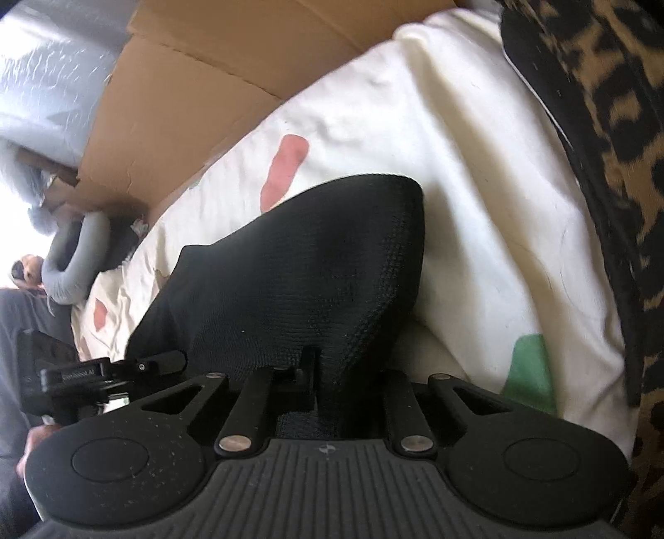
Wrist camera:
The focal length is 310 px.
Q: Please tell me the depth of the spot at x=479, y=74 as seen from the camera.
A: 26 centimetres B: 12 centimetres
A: B
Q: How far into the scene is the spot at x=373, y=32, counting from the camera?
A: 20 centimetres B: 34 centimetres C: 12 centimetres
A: A
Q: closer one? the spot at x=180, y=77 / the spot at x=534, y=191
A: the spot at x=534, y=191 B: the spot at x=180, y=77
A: A
